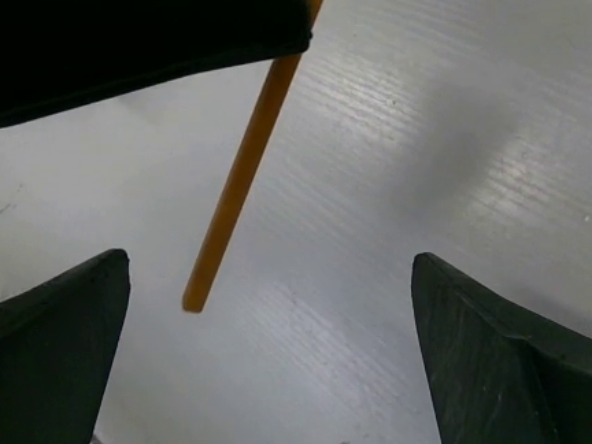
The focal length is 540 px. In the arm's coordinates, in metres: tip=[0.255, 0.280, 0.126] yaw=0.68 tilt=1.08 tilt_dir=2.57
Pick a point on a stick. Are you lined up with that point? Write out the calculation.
Stick: pixel (251, 156)
Going straight down, the gripper lands at: (400, 264)
Error right in the picture: about 0.003 m
Error up in the picture: about 0.027 m
Picture right, in the arm's axes = (cos(yaw), sin(yaw)) = (cos(0.68), sin(0.68)) = (0.778, 0.629)
Picture up, in the arm's axes = (-sin(yaw), cos(yaw)) = (-0.629, 0.778)
Move = error right * picture right + error up * picture up = 0.003 * (0.778, 0.629) + 0.027 * (-0.629, 0.778) = (-0.015, 0.023) m
New position = tip + move = (0.255, 0.280) + (-0.015, 0.023) = (0.240, 0.303) m
Length of the move = sqrt((-0.015)^2 + 0.023^2) = 0.027 m
Lined up (within 0.02 m)? 0.027 >= 0.02, so no
